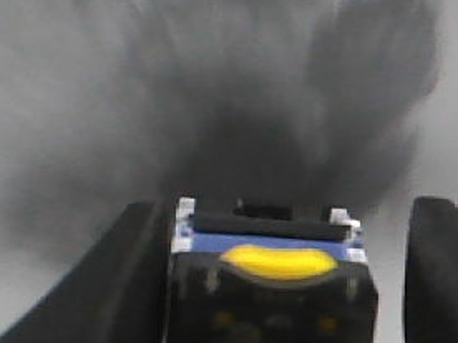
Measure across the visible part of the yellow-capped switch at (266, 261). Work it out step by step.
Physical span ~ 1.5 cm
Endpoints: (221, 258), (333, 267)
Apparent span = sqrt((333 - 221)**2 + (267 - 258)**2) = 112 px
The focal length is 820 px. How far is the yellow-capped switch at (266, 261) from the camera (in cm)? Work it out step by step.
Depth = focal length * physical span / apparent span = 820 * 1.5 / 112 = 11.0 cm
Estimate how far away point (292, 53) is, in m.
0.253
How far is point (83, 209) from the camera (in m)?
0.235
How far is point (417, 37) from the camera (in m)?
0.257
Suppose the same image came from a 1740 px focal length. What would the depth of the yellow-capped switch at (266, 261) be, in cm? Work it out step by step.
Depth = focal length * physical span / apparent span = 1740 * 1.5 / 112 = 23.3 cm
